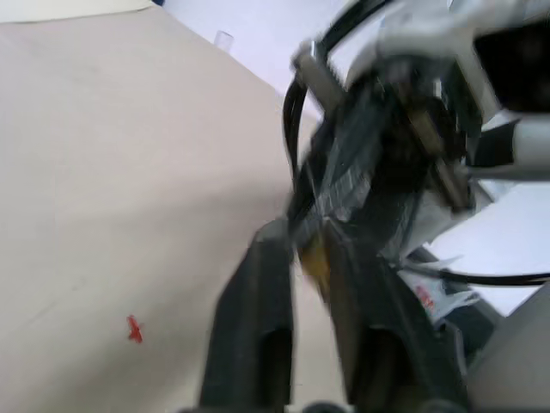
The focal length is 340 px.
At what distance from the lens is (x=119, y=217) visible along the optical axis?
0.21 m

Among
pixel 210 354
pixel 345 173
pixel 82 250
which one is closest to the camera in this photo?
pixel 210 354

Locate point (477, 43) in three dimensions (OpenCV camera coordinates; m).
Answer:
(0.068, -0.056, 0.113)

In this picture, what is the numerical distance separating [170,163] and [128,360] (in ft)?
0.57

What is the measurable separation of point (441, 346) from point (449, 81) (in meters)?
0.09

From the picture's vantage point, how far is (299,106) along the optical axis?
173 millimetres

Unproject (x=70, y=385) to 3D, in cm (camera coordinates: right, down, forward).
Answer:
(-8.1, 7.0, 13.2)

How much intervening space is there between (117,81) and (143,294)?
24.0cm

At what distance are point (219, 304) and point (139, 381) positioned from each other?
11.1cm

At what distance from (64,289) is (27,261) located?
2.2cm

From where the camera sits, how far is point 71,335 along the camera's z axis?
0.477 ft

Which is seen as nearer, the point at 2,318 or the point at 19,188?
the point at 2,318

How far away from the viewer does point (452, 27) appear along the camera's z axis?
11.3 cm

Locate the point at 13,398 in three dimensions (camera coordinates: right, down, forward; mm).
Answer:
(-93, 67, 118)

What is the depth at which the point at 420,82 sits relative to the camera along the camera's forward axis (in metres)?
0.12

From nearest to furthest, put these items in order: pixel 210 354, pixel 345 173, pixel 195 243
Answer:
1. pixel 210 354
2. pixel 345 173
3. pixel 195 243

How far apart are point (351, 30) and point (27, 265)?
177 mm

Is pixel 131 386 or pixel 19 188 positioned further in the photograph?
pixel 19 188

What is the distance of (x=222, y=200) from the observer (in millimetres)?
291

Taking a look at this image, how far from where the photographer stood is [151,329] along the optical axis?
171mm

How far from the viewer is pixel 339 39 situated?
136 mm

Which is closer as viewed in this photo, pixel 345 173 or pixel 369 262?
pixel 369 262

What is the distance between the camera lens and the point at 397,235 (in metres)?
0.12
